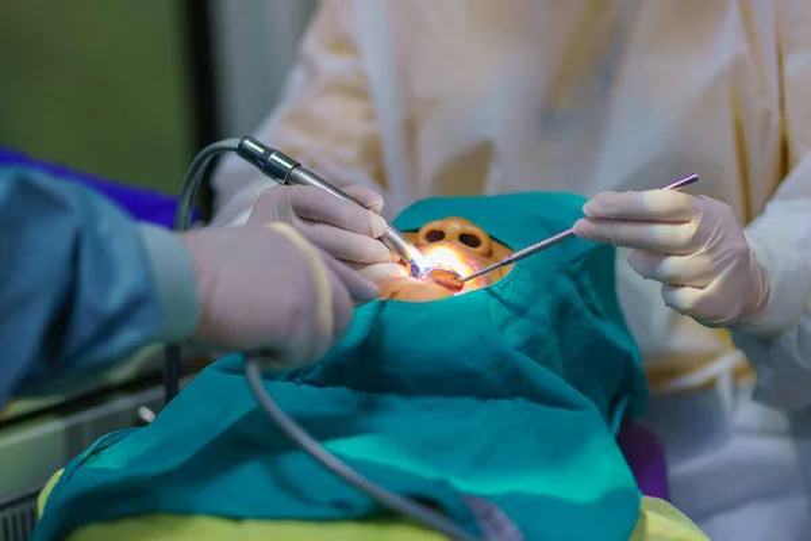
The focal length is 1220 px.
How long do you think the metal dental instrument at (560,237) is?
0.185 meters
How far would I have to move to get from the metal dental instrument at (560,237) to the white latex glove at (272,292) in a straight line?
0.242 meters
